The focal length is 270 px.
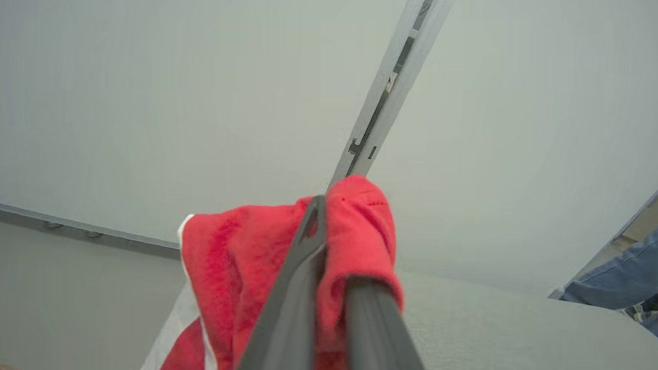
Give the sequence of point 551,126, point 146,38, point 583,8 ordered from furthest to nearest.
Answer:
1. point 551,126
2. point 583,8
3. point 146,38

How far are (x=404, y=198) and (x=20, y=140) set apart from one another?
0.901m

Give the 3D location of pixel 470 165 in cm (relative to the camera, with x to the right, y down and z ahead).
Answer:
(36.3, -4.9, 70.3)

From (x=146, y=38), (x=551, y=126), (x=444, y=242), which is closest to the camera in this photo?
(x=146, y=38)

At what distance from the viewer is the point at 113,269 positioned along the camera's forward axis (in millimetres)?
638

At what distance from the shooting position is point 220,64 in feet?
1.703

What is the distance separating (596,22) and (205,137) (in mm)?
881

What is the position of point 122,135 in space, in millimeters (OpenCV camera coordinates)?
(-444, -106, 559)

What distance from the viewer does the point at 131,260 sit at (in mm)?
679

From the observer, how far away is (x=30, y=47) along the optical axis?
457 mm

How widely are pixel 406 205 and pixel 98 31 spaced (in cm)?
77.2

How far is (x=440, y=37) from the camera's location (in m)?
0.545

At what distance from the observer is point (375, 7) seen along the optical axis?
0.505 metres

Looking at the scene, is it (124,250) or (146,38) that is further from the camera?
(124,250)

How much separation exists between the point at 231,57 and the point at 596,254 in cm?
128.2

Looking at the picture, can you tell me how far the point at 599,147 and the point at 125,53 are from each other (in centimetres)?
114.5

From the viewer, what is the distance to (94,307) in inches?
21.75

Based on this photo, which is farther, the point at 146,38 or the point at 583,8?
the point at 583,8

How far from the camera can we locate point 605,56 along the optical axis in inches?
23.49

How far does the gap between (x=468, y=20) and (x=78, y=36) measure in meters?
0.745

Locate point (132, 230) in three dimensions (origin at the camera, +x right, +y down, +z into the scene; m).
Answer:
(-0.506, 0.116, 0.673)

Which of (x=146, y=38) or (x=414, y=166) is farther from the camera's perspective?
(x=414, y=166)

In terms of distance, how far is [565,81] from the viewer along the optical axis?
2.020ft
